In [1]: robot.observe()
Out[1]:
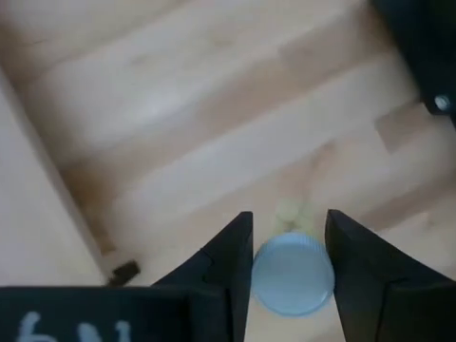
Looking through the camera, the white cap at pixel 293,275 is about 87 mm away.
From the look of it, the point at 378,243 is 75 mm from the camera.
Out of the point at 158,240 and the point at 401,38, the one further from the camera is the point at 158,240.
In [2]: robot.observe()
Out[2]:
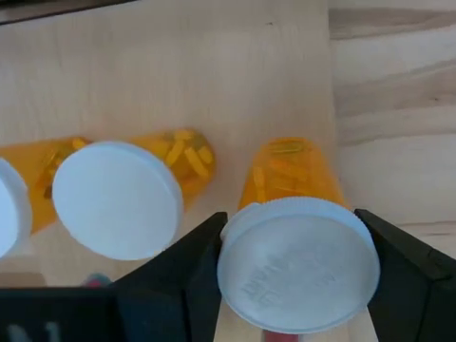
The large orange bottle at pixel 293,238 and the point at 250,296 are 21 mm apart.
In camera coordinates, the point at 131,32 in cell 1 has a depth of 259 mm.
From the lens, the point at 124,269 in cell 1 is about 260 mm away.
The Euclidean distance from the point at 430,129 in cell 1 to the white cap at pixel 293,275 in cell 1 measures 220 mm.
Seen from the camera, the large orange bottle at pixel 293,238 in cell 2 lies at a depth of 77 mm.
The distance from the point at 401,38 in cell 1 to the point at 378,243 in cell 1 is 205 mm.
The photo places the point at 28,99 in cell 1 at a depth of 268 mm.
